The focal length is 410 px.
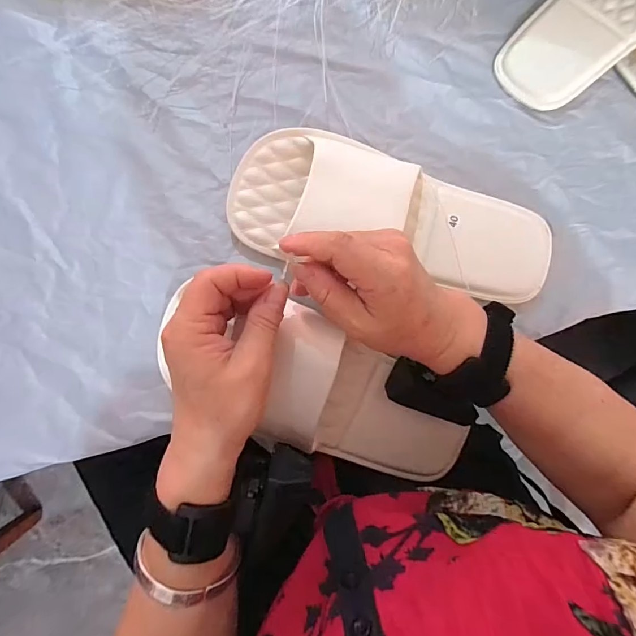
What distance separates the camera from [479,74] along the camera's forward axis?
1.195ft

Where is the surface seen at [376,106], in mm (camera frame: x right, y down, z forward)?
(54, -196, 358)

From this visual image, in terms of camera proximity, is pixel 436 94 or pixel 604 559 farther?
pixel 436 94

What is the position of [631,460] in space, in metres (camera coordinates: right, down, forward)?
(0.193, 0.086, 0.260)

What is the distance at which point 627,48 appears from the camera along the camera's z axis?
1.131ft

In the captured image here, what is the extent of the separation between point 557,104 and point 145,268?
40.1cm

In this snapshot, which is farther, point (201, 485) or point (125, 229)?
point (125, 229)

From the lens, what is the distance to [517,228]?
0.35 m

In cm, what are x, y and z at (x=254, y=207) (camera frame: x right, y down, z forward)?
(-5.3, -9.4, 33.4)

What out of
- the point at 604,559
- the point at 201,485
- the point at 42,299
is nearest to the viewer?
the point at 604,559

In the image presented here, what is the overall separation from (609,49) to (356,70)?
22.9cm

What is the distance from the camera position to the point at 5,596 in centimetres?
101.1

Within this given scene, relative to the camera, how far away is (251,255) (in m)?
0.35

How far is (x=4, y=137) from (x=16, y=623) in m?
1.14

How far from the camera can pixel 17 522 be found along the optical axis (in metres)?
1.00

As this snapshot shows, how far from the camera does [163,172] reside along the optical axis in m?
0.35

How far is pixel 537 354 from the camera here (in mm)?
283

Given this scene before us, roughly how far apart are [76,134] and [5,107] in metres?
0.07

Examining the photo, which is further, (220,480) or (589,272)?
(589,272)

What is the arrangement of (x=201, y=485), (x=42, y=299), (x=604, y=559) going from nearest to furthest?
(x=604, y=559) → (x=201, y=485) → (x=42, y=299)

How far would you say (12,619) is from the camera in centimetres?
101.7

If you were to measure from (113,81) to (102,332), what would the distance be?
0.732ft

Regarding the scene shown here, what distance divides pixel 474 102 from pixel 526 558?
0.35 meters
